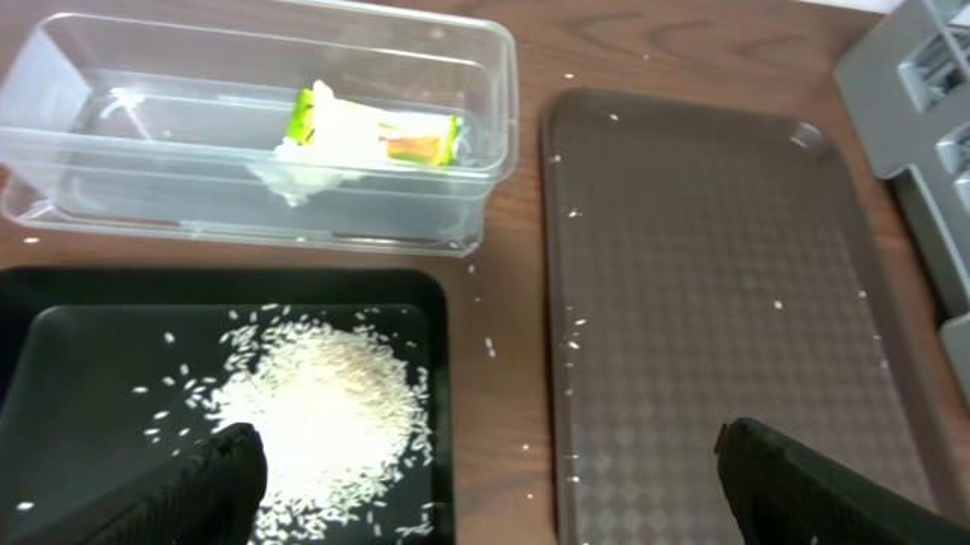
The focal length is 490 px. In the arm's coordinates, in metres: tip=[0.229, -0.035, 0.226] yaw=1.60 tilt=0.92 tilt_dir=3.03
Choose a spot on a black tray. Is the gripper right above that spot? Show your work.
Black tray: at (88, 318)
Spot straight below the gripper: (417, 490)
Error right in the picture: about -0.218 m
Error up in the picture: about 0.099 m
Picture right, in the arm's axes = (cos(yaw), sin(yaw)) = (cos(1.60), sin(1.60)) = (-0.029, 1.000)
Picture up, in the arm's axes = (-sin(yaw), cos(yaw)) = (-1.000, -0.029)
Move = error right * picture right + error up * picture up = -0.218 * (-0.029, 1.000) + 0.099 * (-1.000, -0.029) = (-0.093, -0.221) m
Target = tip + move = (0.229, -0.035) + (-0.093, -0.221) = (0.136, -0.256) m
Distance to move = sqrt((-0.093)^2 + (-0.221)^2) = 0.240 m
Lined up (within 0.02 m)? 0.240 >= 0.02, so no
